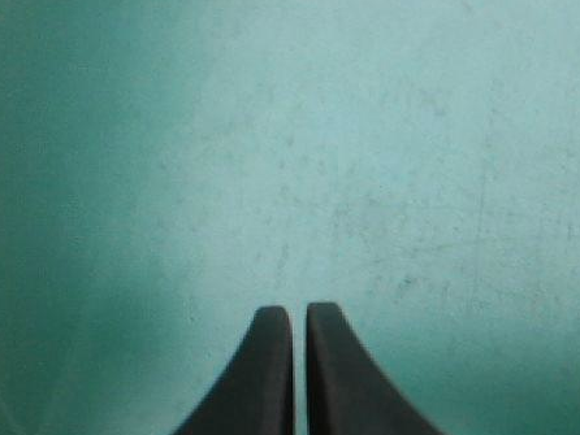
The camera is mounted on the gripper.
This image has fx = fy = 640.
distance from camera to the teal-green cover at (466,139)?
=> About 29.4 cm.
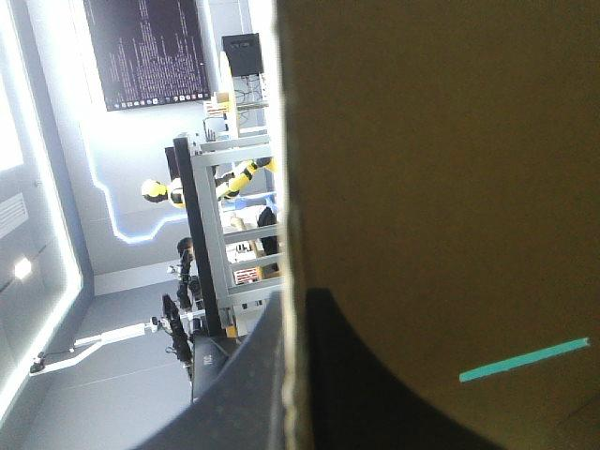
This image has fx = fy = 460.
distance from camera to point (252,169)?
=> About 309.8 cm.
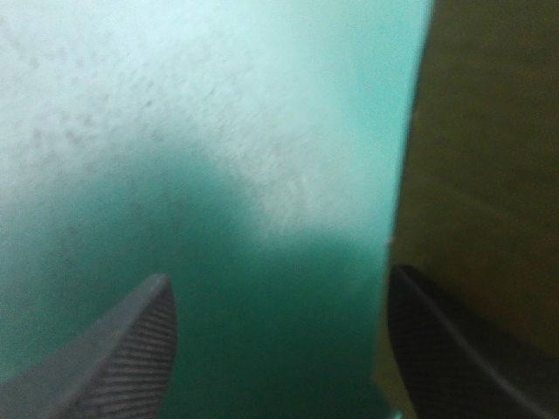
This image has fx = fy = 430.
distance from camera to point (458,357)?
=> About 7.9 cm.
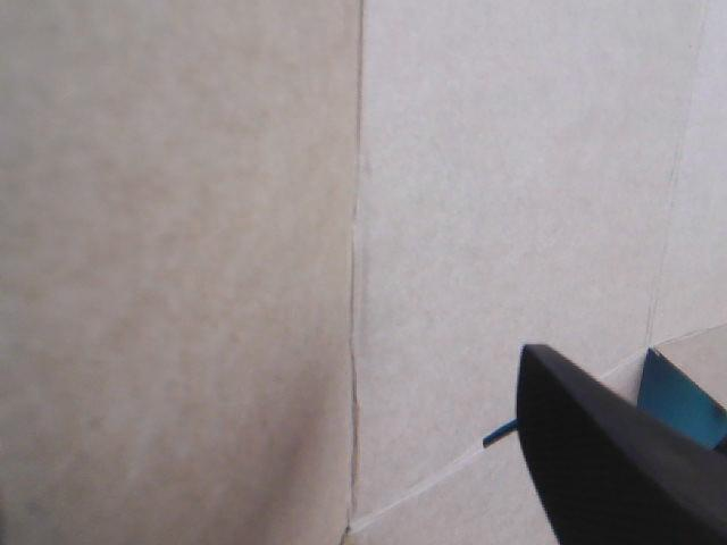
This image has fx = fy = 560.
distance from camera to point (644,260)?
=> About 25.6 cm.
